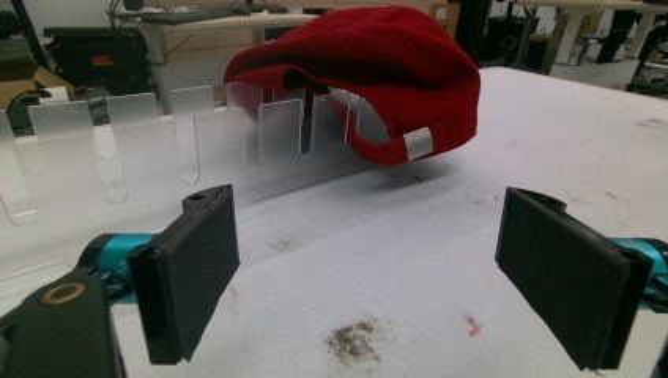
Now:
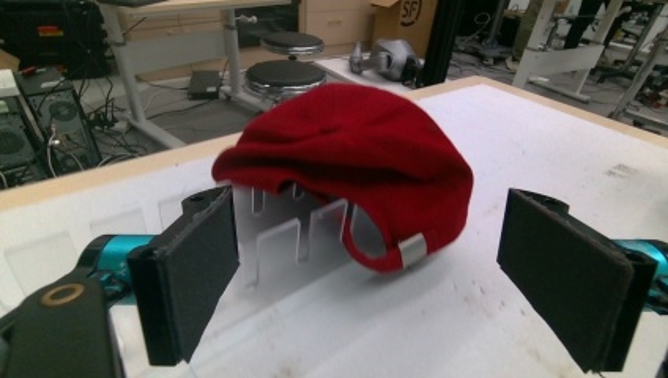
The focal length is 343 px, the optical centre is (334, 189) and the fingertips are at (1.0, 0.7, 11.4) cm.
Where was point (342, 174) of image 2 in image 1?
[348, 69]
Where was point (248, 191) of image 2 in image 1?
[257, 90]
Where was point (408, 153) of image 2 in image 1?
[412, 46]
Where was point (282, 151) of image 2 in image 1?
[289, 47]
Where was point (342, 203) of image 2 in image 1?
[346, 98]
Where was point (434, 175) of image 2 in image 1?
[440, 73]
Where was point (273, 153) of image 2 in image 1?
[280, 50]
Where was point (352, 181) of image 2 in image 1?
[356, 75]
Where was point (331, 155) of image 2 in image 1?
[335, 45]
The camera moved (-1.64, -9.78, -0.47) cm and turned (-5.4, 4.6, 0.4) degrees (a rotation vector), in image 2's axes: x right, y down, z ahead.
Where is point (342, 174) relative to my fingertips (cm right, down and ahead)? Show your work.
In image 1: (348, 69)
Lens distortion: small
With the camera's turn undone = (348, 69) rotated by (5.4, -4.6, -0.4) degrees = (319, 31)
Parallax in y = 31 - 174 = -143 px
Pixels from centre = 31 - 189 = -158 px
Depth = (focal length × move down - pixels from centre × move ahead) / parallax = (343 × (-9.78) - (-158) × (-0.47)) / (-143) = (-3354.54 - 74.26) / (-143) = -3428.8 / (-143) = 24.0 cm
Right of the camera = (x - centre x) × depth / focal length = (342 - 334) × 24.0 / 343 = 0.6 cm
Down from the camera = (y - centre y) × depth / focal length = (174 - 189) × 24.0 / 343 = -1.0 cm
Offset = (right, down, depth) - fingertips = (0.6, -1.0, 24.0) - (1.0, 0.7, 11.4) = (-0.4, -1.7, 12.6) cm
If I closed now, would that point be between the fingertips? no
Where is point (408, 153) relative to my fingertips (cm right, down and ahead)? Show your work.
In image 1: (412, 46)
Lens distortion: small
With the camera's turn undone = (412, 46) rotated by (5.4, -4.6, -0.4) degrees = (385, 8)
Parallax in y = 8 - 153 = -145 px
Pixels from centre = 8 - 189 = -181 px
Depth = (focal length × move down - pixels from centre × move ahead) / parallax = (343 × (-9.78) - (-181) × (-0.47)) / (-145) = (-3354.54 - 85.07) / (-145) = -3439.61 / (-145) = 23.7 cm
Right of the camera = (x - centre x) × depth / focal length = (408 - 334) × 23.7 / 343 = 5.1 cm
Down from the camera = (y - centre y) × depth / focal length = (153 - 189) × 23.7 / 343 = -2.5 cm
Offset = (right, down, depth) - fingertips = (5.1, -2.5, 23.7) - (1.0, 0.7, 11.4) = (4.1, -3.2, 12.3) cm
If I closed now, would that point be between the fingertips? no
